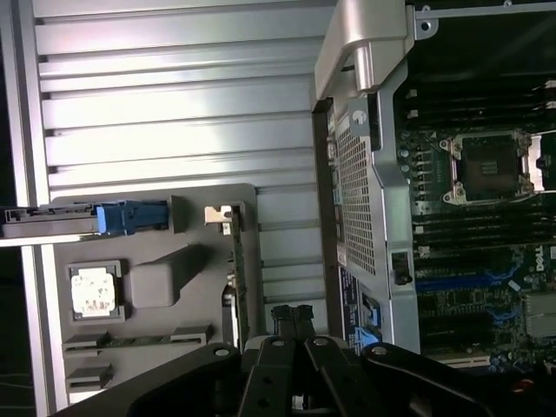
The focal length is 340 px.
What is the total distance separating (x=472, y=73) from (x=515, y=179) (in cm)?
11.9

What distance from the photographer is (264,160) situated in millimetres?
370

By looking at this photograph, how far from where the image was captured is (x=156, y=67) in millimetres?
366

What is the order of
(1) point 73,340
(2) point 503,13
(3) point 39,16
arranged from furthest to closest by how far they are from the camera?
(3) point 39,16 → (1) point 73,340 → (2) point 503,13

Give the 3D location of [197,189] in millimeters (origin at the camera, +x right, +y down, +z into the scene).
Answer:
(-85, -25, 367)

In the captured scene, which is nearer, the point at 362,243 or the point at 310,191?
the point at 362,243

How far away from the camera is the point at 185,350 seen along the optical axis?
366 mm

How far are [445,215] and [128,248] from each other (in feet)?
1.103

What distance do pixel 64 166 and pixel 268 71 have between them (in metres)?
0.244

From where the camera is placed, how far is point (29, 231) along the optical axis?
21.4 cm

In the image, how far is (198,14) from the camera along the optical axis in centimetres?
36.4

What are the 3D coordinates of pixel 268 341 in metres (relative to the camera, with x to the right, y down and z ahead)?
(-0.003, 0.041, 0.108)

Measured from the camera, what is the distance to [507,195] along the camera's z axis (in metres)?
0.355

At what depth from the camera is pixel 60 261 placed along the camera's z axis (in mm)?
366

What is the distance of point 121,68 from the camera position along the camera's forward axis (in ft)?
1.201

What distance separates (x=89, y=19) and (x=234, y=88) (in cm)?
17.4

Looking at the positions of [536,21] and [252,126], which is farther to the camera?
[252,126]

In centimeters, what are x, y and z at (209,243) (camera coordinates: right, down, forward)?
(-7.2, 3.3, 36.8)

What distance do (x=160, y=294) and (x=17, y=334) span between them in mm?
1352

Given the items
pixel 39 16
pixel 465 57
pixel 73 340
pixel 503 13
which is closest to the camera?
pixel 503 13

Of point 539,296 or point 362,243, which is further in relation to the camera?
point 539,296

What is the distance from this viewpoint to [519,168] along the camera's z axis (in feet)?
1.155

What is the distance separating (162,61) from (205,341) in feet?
0.979
